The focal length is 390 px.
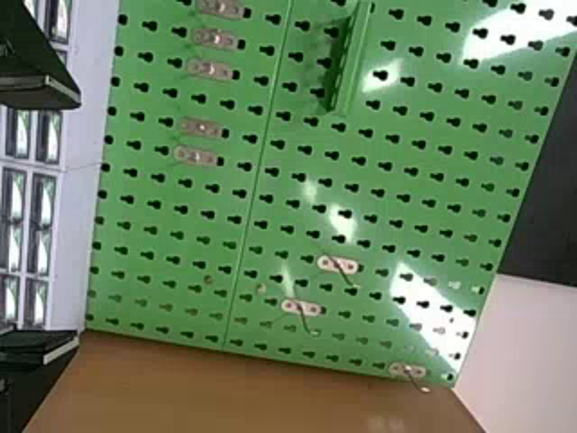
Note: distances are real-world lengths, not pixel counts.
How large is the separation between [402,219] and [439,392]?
1.443 feet

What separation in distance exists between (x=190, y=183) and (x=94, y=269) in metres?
0.282

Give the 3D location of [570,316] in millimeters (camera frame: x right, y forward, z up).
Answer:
(728, 1065, -260)

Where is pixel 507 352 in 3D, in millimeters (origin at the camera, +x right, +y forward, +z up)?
(577, 1075, -362)

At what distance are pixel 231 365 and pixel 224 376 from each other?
0.045 meters

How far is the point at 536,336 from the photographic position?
1.072 meters

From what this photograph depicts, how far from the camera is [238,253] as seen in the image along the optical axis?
32.15 inches

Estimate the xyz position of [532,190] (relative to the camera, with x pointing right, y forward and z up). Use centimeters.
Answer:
(56.8, 95.8, 6.1)

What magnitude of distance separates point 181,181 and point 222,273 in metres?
0.213

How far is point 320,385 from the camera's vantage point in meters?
0.863

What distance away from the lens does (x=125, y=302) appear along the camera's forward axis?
0.817m

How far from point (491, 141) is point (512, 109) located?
0.235ft

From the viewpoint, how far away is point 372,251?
843 mm

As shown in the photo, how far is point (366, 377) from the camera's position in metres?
0.934

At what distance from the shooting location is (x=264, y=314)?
85.3cm

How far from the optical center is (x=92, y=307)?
0.812 m

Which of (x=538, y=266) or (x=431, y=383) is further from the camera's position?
(x=538, y=266)

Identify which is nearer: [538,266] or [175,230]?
[175,230]

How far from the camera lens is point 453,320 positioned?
0.900 m

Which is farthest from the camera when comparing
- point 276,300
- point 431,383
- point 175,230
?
point 431,383

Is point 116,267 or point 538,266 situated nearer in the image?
point 116,267

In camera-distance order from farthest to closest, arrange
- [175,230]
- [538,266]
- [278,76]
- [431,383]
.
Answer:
1. [538,266]
2. [431,383]
3. [175,230]
4. [278,76]

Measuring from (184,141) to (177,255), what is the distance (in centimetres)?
23.7
